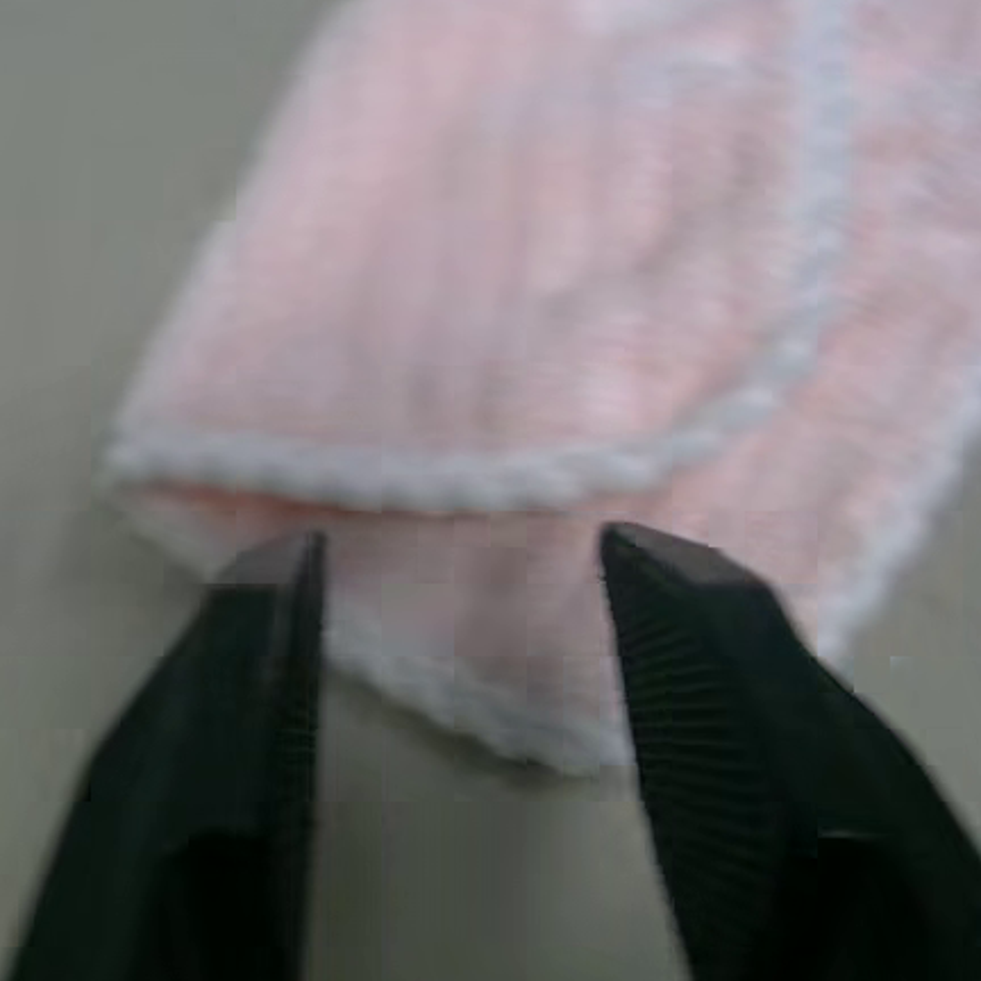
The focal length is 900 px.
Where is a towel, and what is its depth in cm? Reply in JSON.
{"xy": [691, 235], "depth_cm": 14.8}
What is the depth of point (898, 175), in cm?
14.6
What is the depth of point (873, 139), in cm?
14.9
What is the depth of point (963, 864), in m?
0.062
